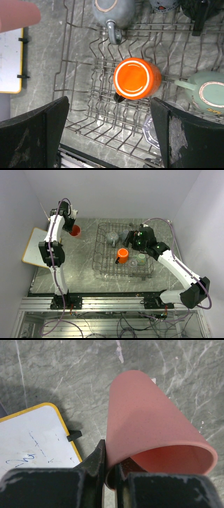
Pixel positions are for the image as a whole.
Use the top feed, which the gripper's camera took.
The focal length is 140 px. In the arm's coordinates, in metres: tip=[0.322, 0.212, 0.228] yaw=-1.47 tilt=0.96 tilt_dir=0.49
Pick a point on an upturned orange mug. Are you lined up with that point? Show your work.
Upturned orange mug: at (137, 78)
Where the gripper would land if lowered straight down: (143, 91)
Error right in the picture ≈ -0.015 m
Error up in the picture ≈ 0.025 m
Picture right, in the arm's axes = (cos(yaw), sin(yaw)) = (cos(-1.47), sin(-1.47)) = (0.101, -0.995)
Picture up, in the arm's axes = (-sin(yaw), cos(yaw)) = (0.995, 0.101)
Move = error right · picture right + error up · picture up = -0.015 · (0.101, -0.995) + 0.025 · (0.995, 0.101) = (0.023, 0.017) m
Goal = tip + move = (0.322, 0.212) + (0.023, 0.017) = (0.345, 0.229) m
Length of the move = √(0.023² + 0.017²) = 0.029 m
Lined up (within 0.02 m)? 0.029 ≥ 0.02, so no
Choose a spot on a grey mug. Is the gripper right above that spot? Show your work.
Grey mug: at (114, 8)
Where the gripper would land if lowered straight down: (143, 91)
Error right in the picture ≈ -0.062 m
Error up in the picture ≈ 0.165 m
Picture right, in the arm's axes = (cos(yaw), sin(yaw)) = (cos(-1.47), sin(-1.47)) = (0.101, -0.995)
Picture up, in the arm's axes = (-sin(yaw), cos(yaw)) = (0.995, 0.101)
Move = error right · picture right + error up · picture up = -0.062 · (0.101, -0.995) + 0.165 · (0.995, 0.101) = (0.158, 0.078) m
Goal = tip + move = (0.322, 0.212) + (0.158, 0.078) = (0.480, 0.290) m
Length of the move = √(0.158² + 0.078²) = 0.176 m
Lined up (within 0.02 m)? 0.176 ≥ 0.02, so no
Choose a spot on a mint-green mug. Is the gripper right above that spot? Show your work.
Mint-green mug: at (210, 91)
Where the gripper would land if lowered straight down: (143, 91)
Error right in the picture ≈ 0.106 m
Error up in the picture ≈ 0.002 m
Picture right, in the arm's axes = (cos(yaw), sin(yaw)) = (cos(-1.47), sin(-1.47)) = (0.101, -0.995)
Picture up, in the arm's axes = (-sin(yaw), cos(yaw)) = (0.995, 0.101)
Move = error right · picture right + error up · picture up = 0.106 · (0.101, -0.995) + 0.002 · (0.995, 0.101) = (0.013, -0.105) m
Goal = tip + move = (0.322, 0.212) + (0.013, -0.105) = (0.335, 0.107) m
Length of the move = √(0.013² + (-0.105)²) = 0.106 m
Lined up (within 0.02 m)? 0.106 ≥ 0.02, so no
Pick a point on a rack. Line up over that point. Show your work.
Rack: at (67, 63)
Where the gripper would land if lowered straight down: (143, 91)
Error right in the picture ≈ -0.291 m
Error up in the picture ≈ 0.077 m
Picture right, in the arm's axes = (cos(yaw), sin(yaw)) = (cos(-1.47), sin(-1.47)) = (0.101, -0.995)
Picture up, in the arm's axes = (-sin(yaw), cos(yaw)) = (0.995, 0.101)
Move = error right · picture right + error up · picture up = -0.291 · (0.101, -0.995) + 0.077 · (0.995, 0.101) = (0.047, 0.297) m
Goal = tip + move = (0.322, 0.212) + (0.047, 0.297) = (0.369, 0.509) m
Length of the move = √(0.047² + 0.297²) = 0.301 m
Lined up before moving (within 0.02 m)? 0.301 ≥ 0.02, so no
